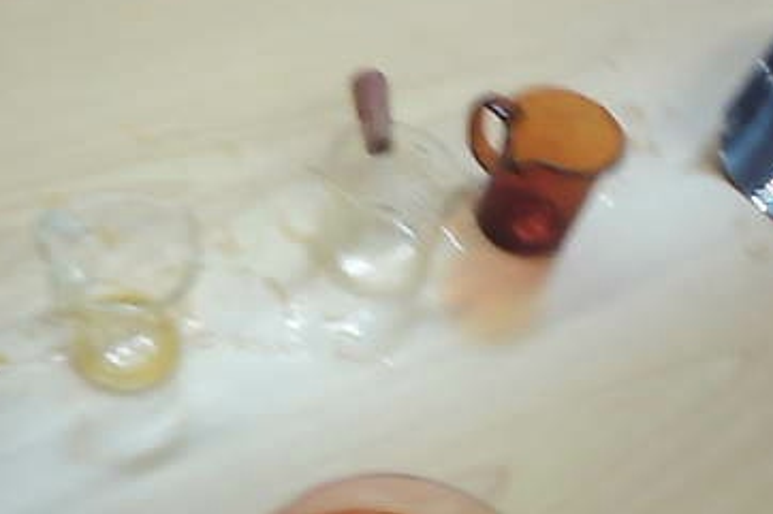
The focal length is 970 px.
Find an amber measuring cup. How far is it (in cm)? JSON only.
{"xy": [562, 137], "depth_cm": 46.8}
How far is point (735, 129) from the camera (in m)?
0.54
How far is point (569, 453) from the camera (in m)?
0.43
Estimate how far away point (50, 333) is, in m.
0.42
